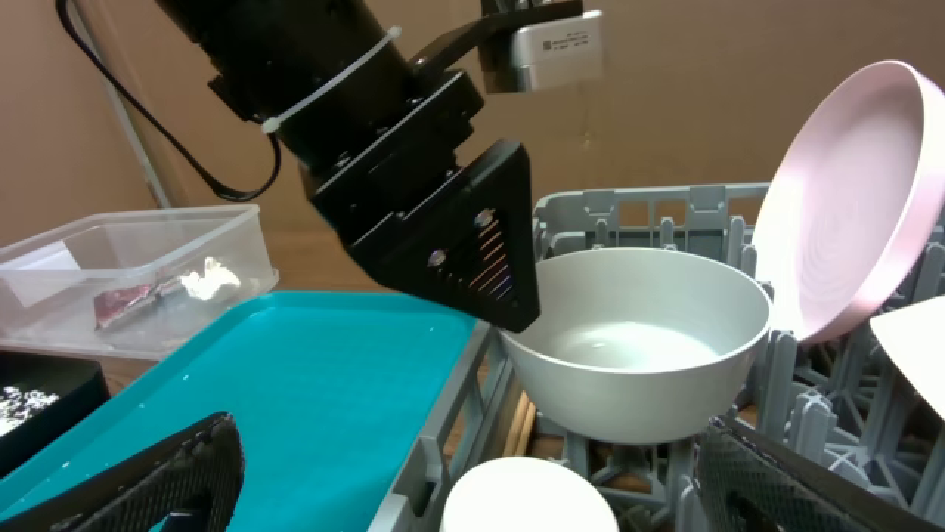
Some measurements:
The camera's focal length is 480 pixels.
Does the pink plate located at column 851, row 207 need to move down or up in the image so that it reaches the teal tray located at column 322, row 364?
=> down
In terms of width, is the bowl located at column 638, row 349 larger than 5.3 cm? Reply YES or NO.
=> YES
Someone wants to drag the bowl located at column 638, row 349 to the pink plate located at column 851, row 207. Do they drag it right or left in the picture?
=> right
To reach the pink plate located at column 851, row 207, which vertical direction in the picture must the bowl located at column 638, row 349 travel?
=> up
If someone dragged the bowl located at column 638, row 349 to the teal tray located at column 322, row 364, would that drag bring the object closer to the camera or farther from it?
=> farther
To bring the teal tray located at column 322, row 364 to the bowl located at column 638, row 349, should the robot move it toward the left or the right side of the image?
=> right
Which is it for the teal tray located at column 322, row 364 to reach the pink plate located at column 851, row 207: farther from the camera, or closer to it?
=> closer
